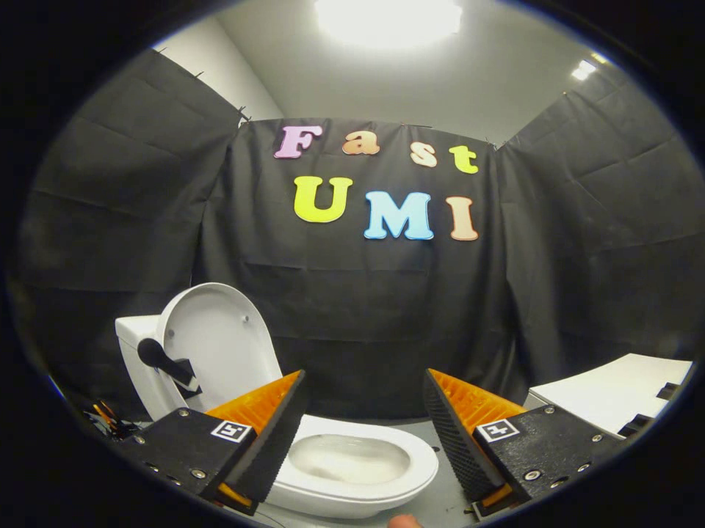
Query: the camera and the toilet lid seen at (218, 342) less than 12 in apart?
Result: no
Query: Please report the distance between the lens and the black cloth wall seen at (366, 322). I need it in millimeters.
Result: I'd say 1151 mm.
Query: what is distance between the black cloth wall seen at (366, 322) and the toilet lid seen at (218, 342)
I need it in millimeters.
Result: I'd say 819 mm.
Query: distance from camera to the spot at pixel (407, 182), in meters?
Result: About 1.387 m from the camera.
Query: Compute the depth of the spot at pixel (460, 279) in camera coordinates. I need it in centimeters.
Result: Close to 122.2 cm.
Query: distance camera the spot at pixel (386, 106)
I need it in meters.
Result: The camera is 2.517 m from the spot at pixel (386, 106).
